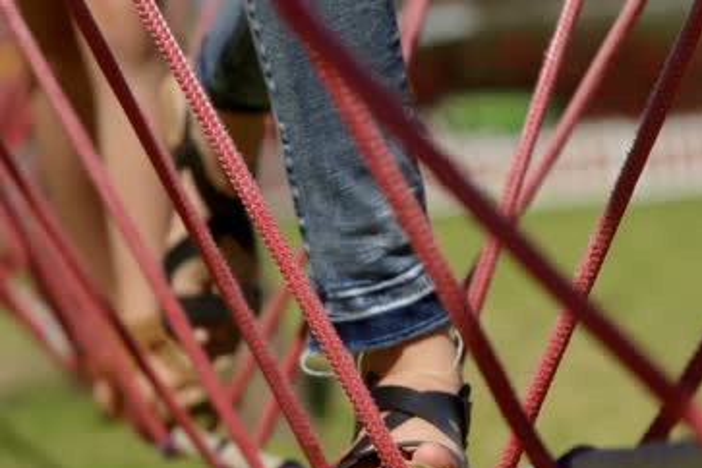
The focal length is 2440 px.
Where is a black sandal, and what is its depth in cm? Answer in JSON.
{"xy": [227, 242], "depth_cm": 258.2}
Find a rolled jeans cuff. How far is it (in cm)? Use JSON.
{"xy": [385, 316], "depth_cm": 206.1}
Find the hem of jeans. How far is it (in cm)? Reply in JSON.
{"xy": [385, 339], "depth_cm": 207.0}
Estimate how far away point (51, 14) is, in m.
2.96
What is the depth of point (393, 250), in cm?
203.7
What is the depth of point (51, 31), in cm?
296.6
